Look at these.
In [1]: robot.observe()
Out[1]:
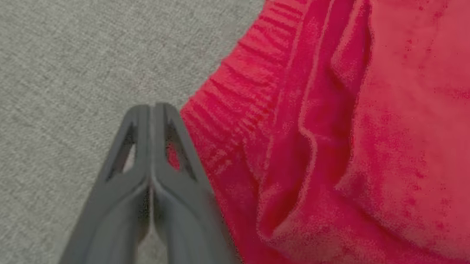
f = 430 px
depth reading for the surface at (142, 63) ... 6 in.
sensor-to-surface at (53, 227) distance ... 5 in.
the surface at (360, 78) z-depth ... 4 in.
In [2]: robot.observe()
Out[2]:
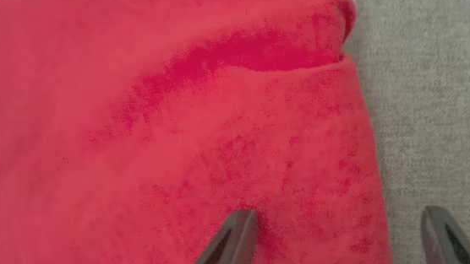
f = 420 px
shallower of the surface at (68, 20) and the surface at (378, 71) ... The surface at (378, 71).
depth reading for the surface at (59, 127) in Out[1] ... 5 in.
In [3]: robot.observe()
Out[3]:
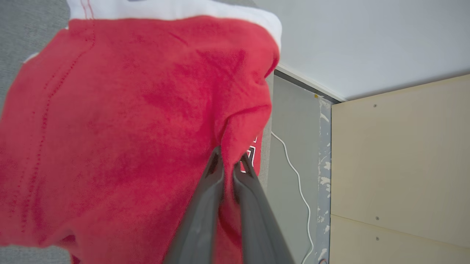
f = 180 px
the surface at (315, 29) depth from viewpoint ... 19 in.
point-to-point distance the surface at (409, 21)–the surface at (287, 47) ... 12 in.
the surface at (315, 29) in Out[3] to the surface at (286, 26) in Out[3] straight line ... 3 in.
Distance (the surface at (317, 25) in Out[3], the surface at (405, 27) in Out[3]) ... 9 in.
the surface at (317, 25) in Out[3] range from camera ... 19 in.
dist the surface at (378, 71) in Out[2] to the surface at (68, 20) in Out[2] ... 5 in.
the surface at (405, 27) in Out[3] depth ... 17 in.
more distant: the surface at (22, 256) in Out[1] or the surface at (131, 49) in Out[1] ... The surface at (131, 49) in Out[1].
